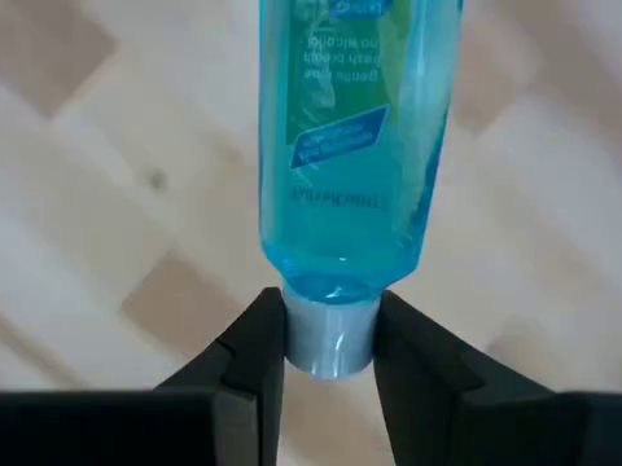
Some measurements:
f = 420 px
In camera coordinates, point (x=42, y=198) has a depth of 17 cm.
The image puts point (x=315, y=77) at a depth of 7 cm.
Between the translucent blue toothpaste tube near (x=355, y=135) and point (x=209, y=110), the more distant from the lens is point (x=209, y=110).
Seen from the camera, point (x=354, y=123) lies at a depth of 7 cm.
